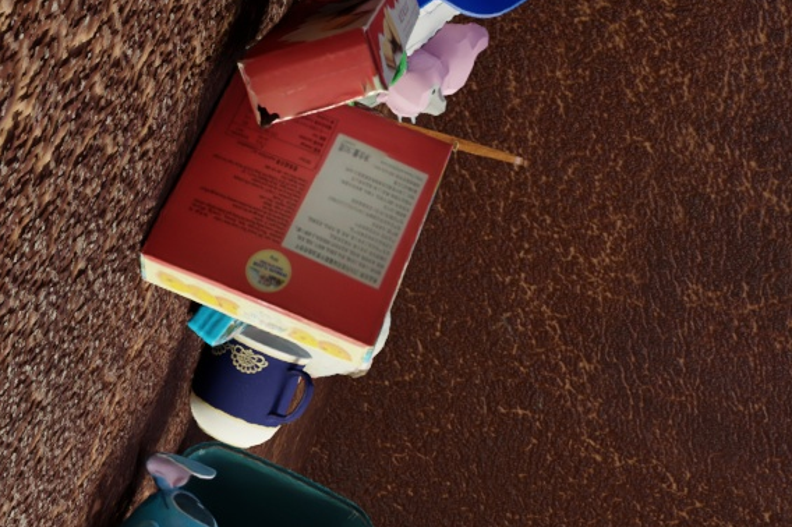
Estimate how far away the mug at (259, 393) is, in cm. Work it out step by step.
Endpoints: (194, 373), (305, 410)
True size ≈ 9.9 cm
Size in the image = √((305 − 194)² + (410 − 373)²) = 117 px
Focal length ≈ 1280 px
Depth = focal length × true size ÷ size in the image = 1280 × 9.9 ÷ 117 = 108.3 cm
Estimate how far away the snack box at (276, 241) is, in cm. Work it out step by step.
Endpoints: (187, 159), (408, 263)
True size ≈ 14.5 cm
Size in the image = √((408 − 187)² + (263 − 159)²) = 244 px
Depth = focal length × true size ÷ size in the image = 1280 × 14.5 ÷ 244 = 76.1 cm
